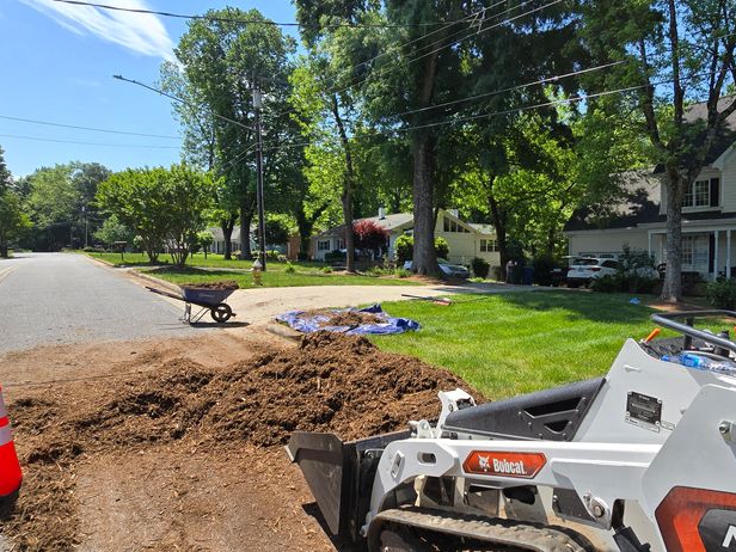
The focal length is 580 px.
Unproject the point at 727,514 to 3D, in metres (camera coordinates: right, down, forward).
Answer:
(1.06, 0.70, 1.60)

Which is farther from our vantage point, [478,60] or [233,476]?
[478,60]

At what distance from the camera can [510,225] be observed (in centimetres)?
3357

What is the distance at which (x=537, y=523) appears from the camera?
2.20m

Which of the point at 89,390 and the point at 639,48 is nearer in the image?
the point at 89,390

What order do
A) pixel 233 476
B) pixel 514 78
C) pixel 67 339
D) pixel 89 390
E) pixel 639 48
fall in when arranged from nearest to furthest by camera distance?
pixel 233 476, pixel 89 390, pixel 67 339, pixel 639 48, pixel 514 78

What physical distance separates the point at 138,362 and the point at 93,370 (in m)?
0.62

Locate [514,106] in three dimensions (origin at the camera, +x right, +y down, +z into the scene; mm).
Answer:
(5749, -6611, 22069)

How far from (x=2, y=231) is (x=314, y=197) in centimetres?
5637

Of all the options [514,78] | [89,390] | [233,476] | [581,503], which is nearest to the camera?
[581,503]

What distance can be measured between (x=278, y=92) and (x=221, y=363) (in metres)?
38.9

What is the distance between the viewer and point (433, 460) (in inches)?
103

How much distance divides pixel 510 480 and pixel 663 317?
100 centimetres

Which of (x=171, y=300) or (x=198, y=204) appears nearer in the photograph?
(x=171, y=300)

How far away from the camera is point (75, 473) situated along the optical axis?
4534 millimetres

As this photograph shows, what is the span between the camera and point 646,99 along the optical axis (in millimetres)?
14506

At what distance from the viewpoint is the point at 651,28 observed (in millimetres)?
14598

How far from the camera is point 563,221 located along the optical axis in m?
34.2

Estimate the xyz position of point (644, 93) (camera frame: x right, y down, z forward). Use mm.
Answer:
(7305, -4812, 14564)

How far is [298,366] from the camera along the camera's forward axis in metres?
6.50

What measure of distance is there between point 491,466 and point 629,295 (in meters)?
16.8

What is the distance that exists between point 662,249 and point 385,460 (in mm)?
24846

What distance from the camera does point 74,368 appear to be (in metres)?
7.87
